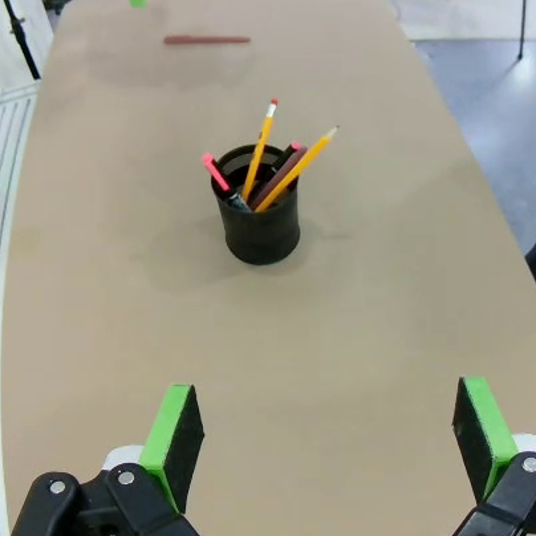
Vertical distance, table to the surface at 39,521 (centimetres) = 35.6
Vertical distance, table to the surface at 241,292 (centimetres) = 0.0
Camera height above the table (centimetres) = 44.9
